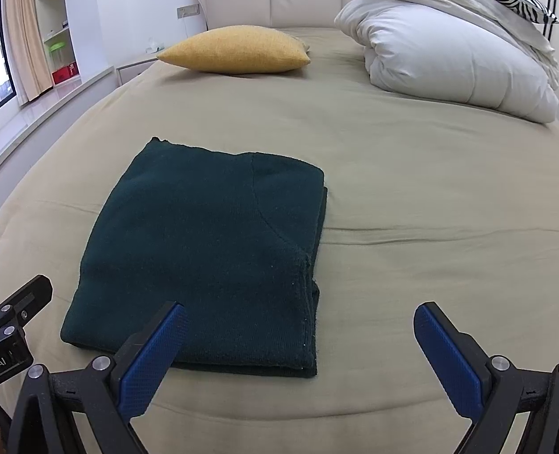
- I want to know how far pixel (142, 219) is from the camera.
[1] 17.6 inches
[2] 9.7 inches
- [2]
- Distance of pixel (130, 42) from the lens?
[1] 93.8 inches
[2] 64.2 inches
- [2]
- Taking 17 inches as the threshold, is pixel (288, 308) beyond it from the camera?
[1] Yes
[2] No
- [2]
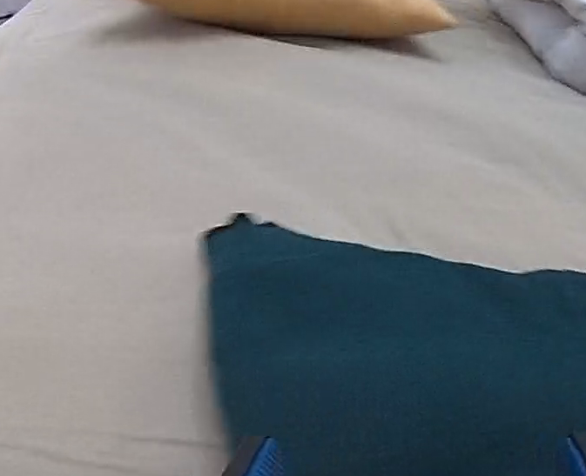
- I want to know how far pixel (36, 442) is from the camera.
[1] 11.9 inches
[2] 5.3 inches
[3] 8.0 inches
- [3]
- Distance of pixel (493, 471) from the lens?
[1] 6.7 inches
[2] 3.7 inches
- [1]
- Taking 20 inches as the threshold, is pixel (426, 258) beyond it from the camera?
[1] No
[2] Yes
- [1]
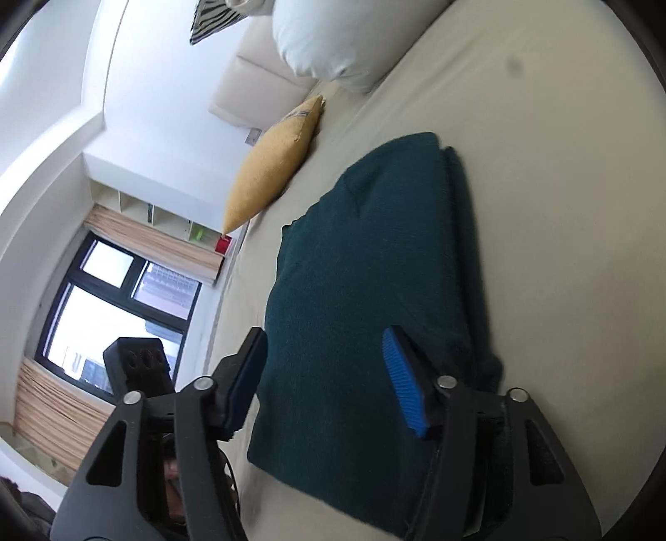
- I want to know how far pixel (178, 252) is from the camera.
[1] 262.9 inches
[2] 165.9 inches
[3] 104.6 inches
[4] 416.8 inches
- [3]
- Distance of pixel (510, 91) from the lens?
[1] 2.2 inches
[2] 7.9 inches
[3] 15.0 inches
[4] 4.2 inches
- [4]
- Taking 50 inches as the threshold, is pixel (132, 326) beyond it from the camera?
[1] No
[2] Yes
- [2]
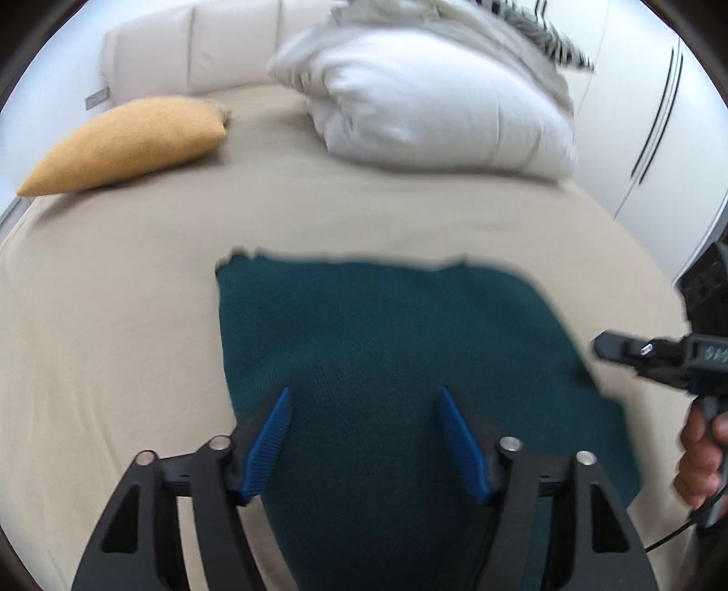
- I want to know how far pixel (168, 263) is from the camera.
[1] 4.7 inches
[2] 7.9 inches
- [2]
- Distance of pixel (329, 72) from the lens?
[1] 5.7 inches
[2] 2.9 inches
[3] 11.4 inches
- [3]
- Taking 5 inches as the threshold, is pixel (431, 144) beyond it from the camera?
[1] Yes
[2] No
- [1]
